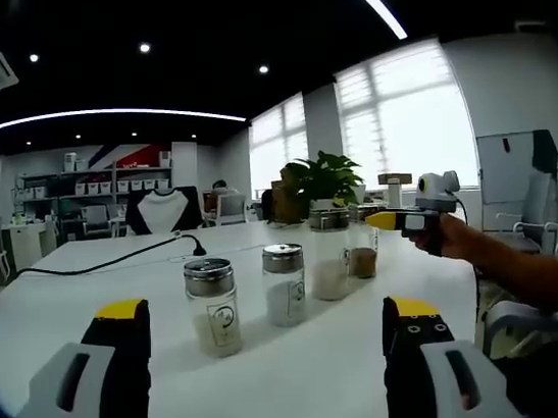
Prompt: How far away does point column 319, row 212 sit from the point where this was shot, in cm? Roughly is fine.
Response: 27 centimetres

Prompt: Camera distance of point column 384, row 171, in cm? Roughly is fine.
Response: 232 centimetres

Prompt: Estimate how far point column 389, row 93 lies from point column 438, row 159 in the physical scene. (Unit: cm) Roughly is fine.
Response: 100 centimetres

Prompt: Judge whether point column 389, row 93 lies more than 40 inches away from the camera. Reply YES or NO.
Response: YES

